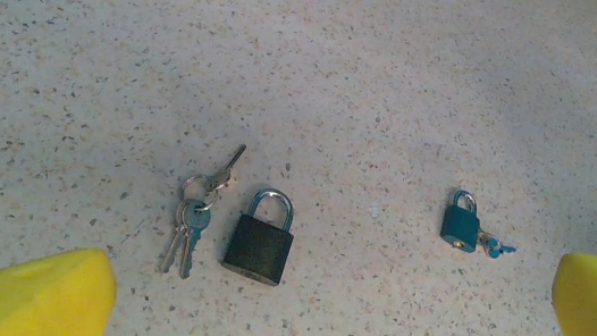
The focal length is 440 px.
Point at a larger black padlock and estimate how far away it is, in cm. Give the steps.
Pixel: (259, 248)
Endpoints: (237, 224), (291, 244)
Size in the image = √((291 - 237)² + (244 - 224)²) = 58 px
Real size ≈ 3.1 cm
Depth = focal length · real size / size in the image = 440 · 3.1 / 58 = 23.5 cm
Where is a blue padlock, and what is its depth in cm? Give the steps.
Pixel: (460, 225)
Endpoints: (444, 216), (479, 224)
Size in the image = √((479 - 444)² + (224 - 216)²) = 36 px
Real size ≈ 2.6 cm
Depth = focal length · real size / size in the image = 440 · 2.6 / 36 = 31.8 cm
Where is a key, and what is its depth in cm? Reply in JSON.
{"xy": [195, 217], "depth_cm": 23.4}
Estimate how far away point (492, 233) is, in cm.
32.4
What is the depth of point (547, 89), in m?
0.449
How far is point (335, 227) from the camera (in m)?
0.271
